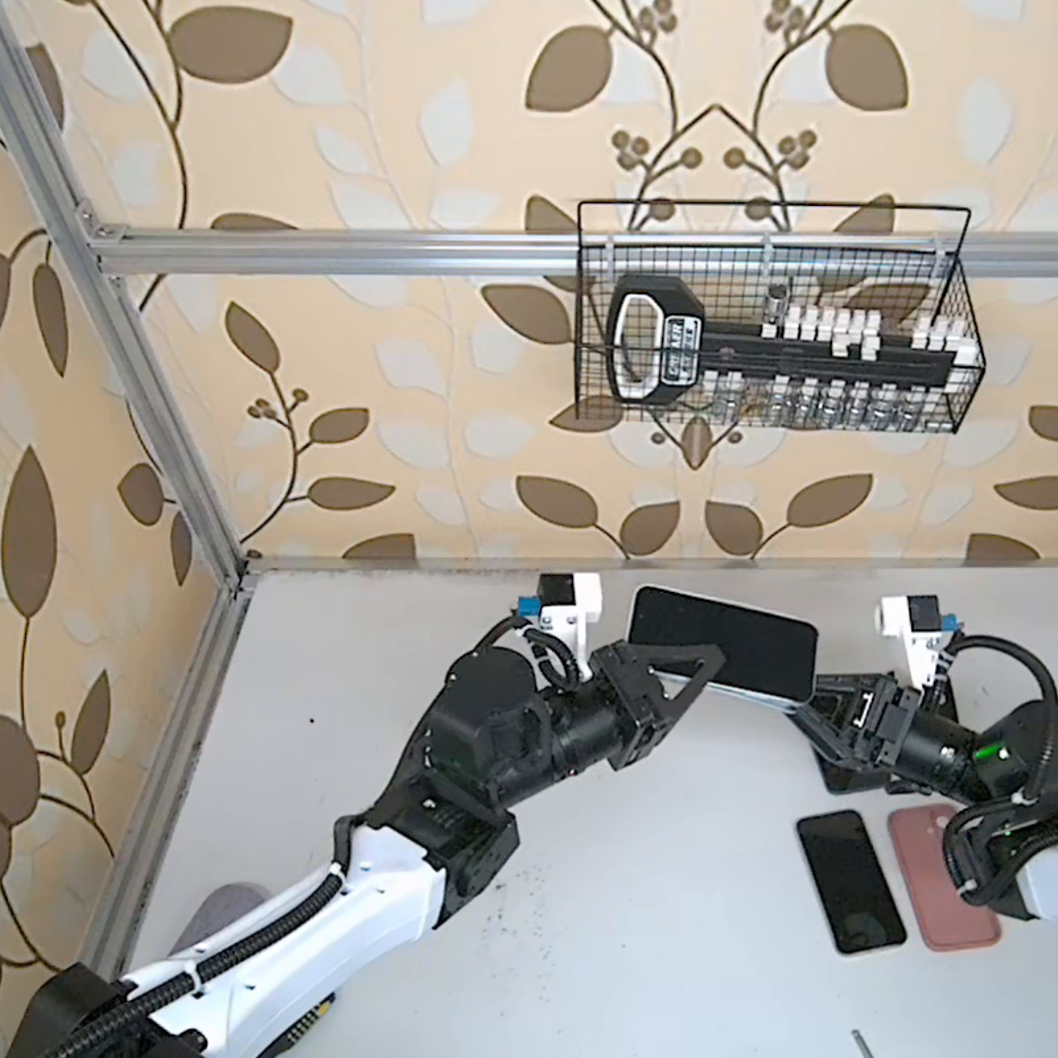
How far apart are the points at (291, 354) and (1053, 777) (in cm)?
86.2
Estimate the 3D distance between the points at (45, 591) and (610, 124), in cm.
66.9
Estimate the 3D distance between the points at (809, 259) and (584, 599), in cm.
44.4
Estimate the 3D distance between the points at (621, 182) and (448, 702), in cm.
57.3
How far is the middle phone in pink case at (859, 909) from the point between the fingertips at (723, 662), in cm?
34.5
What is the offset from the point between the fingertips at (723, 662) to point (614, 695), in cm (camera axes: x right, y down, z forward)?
-8.0, 2.3, -6.7
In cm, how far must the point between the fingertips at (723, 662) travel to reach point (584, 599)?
11.5
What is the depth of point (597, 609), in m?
0.719
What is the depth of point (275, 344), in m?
1.031
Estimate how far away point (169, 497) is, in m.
1.144
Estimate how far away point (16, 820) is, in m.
0.864
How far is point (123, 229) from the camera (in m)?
0.928
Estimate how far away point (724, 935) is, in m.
0.923
